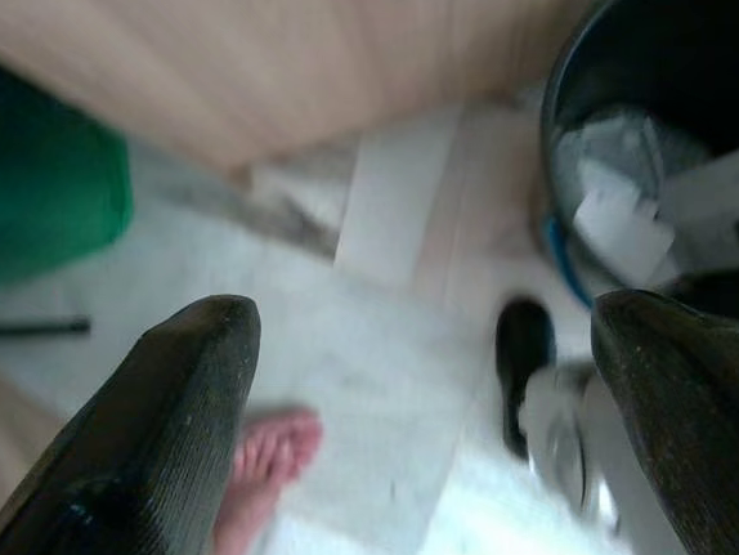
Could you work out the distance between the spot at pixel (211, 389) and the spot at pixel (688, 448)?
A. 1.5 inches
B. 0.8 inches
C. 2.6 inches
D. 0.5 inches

C

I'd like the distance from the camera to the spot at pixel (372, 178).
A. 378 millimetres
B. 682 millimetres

B

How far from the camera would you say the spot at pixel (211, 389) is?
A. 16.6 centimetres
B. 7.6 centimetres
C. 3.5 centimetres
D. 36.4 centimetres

B

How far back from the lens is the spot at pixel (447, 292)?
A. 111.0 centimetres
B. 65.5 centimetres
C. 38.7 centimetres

B

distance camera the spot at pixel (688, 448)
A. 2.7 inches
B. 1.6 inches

A

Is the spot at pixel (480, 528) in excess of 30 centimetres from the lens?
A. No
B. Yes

B

